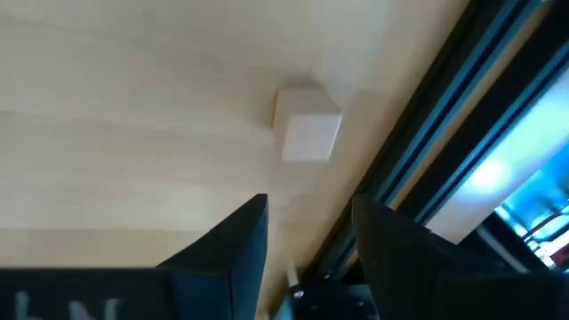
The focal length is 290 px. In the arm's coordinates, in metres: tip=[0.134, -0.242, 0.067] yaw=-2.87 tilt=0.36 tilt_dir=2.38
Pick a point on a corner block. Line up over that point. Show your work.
Corner block: at (308, 124)
Going straight down, the gripper lands at: (285, 135)
Offset right in the picture: about 0.012 m
Offset up in the picture: about 0.006 m
Picture right, in the arm's axes = (cos(yaw), sin(yaw)) = (cos(-2.87), sin(-2.87)) = (-0.963, -0.268)
Picture up, in the arm's axes = (-sin(yaw), cos(yaw)) = (0.268, -0.963)
Move = offset right * picture right + offset up * picture up = 0.012 * (-0.963, -0.268) + 0.006 * (0.268, -0.963) = (-0.010, -0.009) m
New position = tip + move = (0.134, -0.242) + (-0.010, -0.009) = (0.124, -0.251) m
Distance to move = sqrt((-0.010)^2 + (-0.009)^2) = 0.013 m
Lined up to begin with (within 0.02 m)? 0.013 < 0.02, so yes
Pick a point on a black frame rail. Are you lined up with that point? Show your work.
Black frame rail: at (427, 141)
Going straight down, the gripper lands at: (285, 135)
Offset right in the picture: about 0.097 m
Offset up in the picture: about -0.023 m
Picture right, in the arm's axes = (cos(yaw), sin(yaw)) = (cos(-2.87), sin(-2.87)) = (-0.963, -0.268)
Picture up, in the arm's axes = (-sin(yaw), cos(yaw)) = (0.268, -0.963)
Move = offset right * picture right + offset up * picture up = 0.097 * (-0.963, -0.268) + (-0.023) * (0.268, -0.963) = (-0.100, -0.004) m
New position = tip + move = (0.134, -0.242) + (-0.100, -0.004) = (0.034, -0.246) m
Distance to move = sqrt((-0.100)^2 + (-0.004)^2) = 0.100 m
Lined up (within 0.02 m)? 0.100 >= 0.02, so no
